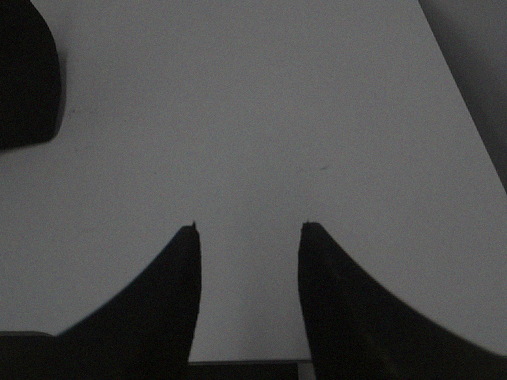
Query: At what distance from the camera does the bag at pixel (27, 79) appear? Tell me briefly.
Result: It's about 36.3 cm away.
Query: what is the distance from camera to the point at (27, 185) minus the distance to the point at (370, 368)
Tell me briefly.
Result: By about 31.1 cm.
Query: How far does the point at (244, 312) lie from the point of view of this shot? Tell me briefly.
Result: It's 30.7 cm away.
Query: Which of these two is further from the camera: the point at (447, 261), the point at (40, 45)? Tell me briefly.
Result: The point at (40, 45) sits farther back.
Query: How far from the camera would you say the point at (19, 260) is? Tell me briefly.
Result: 33.2 cm or so.
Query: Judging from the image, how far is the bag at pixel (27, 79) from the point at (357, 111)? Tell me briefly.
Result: I get 32.6 cm.
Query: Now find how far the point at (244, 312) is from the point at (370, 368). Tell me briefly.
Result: Straight line: 26.0 cm.
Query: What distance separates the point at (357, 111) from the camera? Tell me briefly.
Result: 41.9 cm, roughly.
